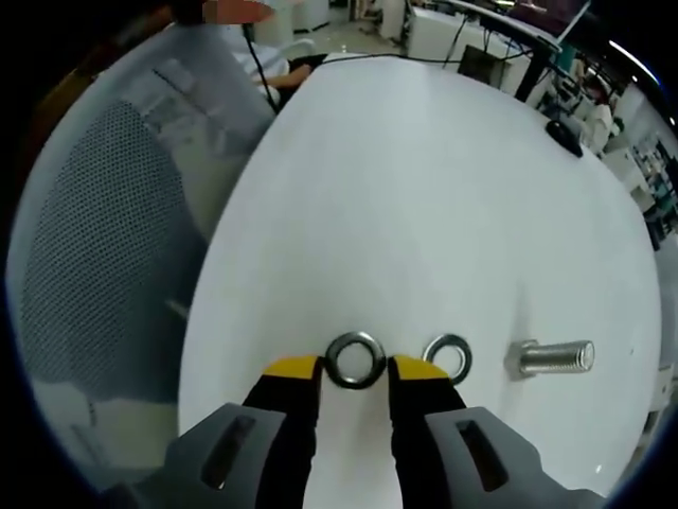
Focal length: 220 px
Query: Depth estimate for the tabletop at pixel (424, 191), please. In m, please. Digits only.
Result: 0.165
Query: Depth estimate for the spot at pixel (411, 285), please. In m, please. Digits only.
Result: 0.139
Query: Depth estimate for the spot at pixel (463, 156), please. In m, please. Digits only.
Result: 0.181
Query: Depth estimate for the spot at pixel (216, 416), please. In m, please. Digits only.
Result: 0.052
Query: Depth estimate for the spot at pixel (308, 277), please. In m, please. Digits only.
Result: 0.141
Query: Depth estimate for the spot at pixel (343, 283), please. In m, please. Digits only.
Result: 0.140
